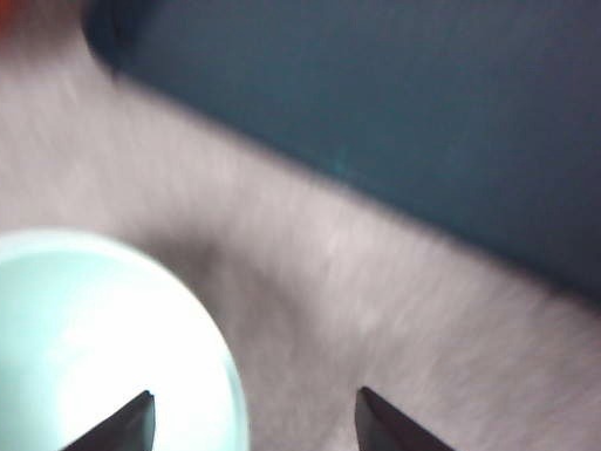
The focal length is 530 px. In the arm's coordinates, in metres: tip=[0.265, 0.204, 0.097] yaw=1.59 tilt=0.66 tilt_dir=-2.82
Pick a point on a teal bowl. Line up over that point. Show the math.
Teal bowl: pixel (38, 330)
Going straight down, the gripper lands at: (300, 411)
Error right in the picture ≈ -0.090 m
Error up in the picture ≈ 0.028 m
Picture right, in the arm's axes = (cos(yaw), sin(yaw)) = (cos(1.59), sin(1.59)) = (-0.019, 1.000)
Picture up, in the arm's axes = (-sin(yaw), cos(yaw)) = (-1.000, -0.019)
Move = error right × picture right + error up × picture up = -0.090 × (-0.019, 1.000) + 0.028 × (-1.000, -0.019) = (-0.026, -0.091) m
New position = tip + move = (0.265, 0.204) + (-0.026, -0.091) = (0.239, 0.113) m
Distance to move = √((-0.026)² + (-0.091)²) = 0.095 m
Lined up before moving (within 0.02 m)? 0.095 ≥ 0.02, so no
